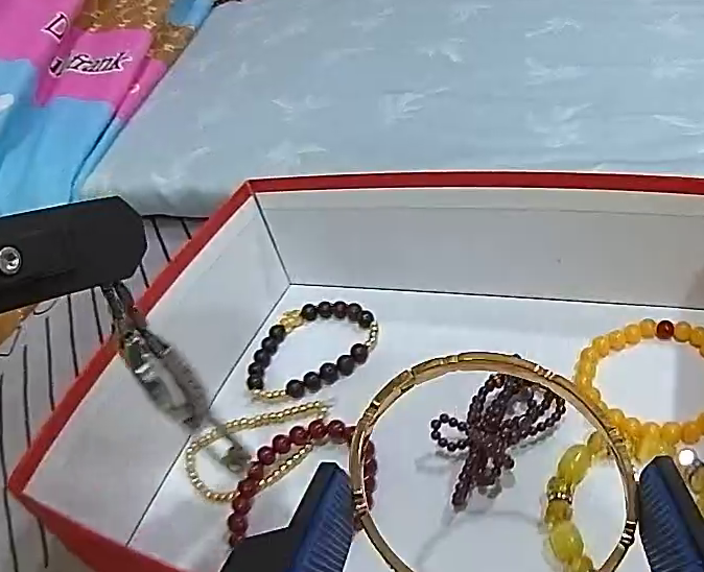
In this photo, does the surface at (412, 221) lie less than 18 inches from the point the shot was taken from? yes
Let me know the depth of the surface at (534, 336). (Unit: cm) The surface at (534, 336) sits about 26.4 centimetres away.
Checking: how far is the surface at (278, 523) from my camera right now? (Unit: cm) 22.9 centimetres from the camera.
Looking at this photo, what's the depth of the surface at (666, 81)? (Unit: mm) It's about 346 millimetres away.
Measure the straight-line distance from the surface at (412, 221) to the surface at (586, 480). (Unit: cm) About 13.5 centimetres.
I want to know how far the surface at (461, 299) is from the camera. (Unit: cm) It's about 29.5 centimetres away.
